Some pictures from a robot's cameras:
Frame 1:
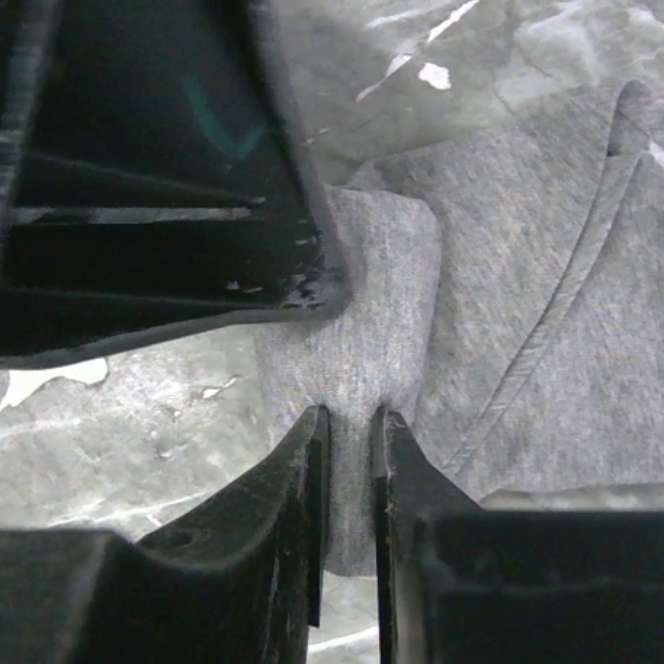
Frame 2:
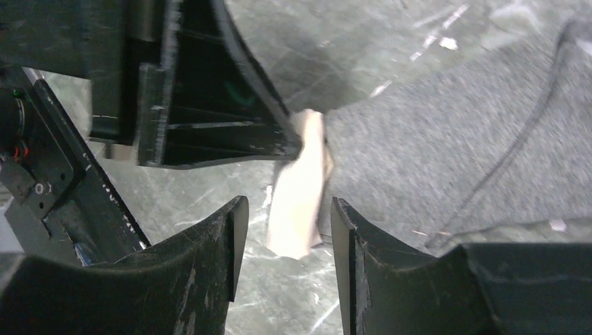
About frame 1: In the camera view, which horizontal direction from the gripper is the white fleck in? Left.
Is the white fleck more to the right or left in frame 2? Right.
